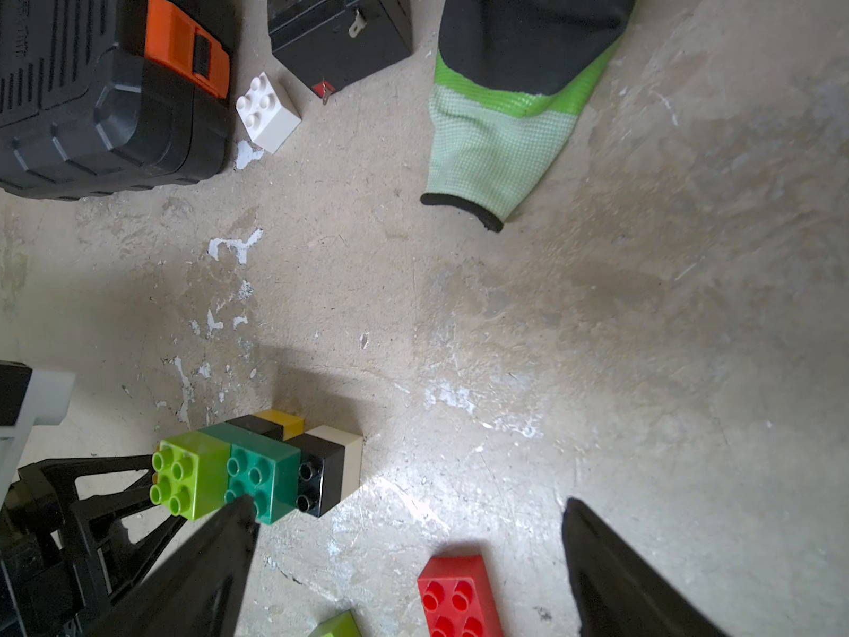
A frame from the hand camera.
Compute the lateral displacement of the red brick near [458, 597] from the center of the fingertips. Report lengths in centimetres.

right 3 centimetres

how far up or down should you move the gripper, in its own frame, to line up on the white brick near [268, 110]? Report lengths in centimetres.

up 10 centimetres

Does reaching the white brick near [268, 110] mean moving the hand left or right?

left

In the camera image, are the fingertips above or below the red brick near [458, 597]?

above

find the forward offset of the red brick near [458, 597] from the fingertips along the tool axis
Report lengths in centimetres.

about 4 centimetres

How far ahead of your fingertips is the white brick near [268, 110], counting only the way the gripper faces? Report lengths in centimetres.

about 21 centimetres

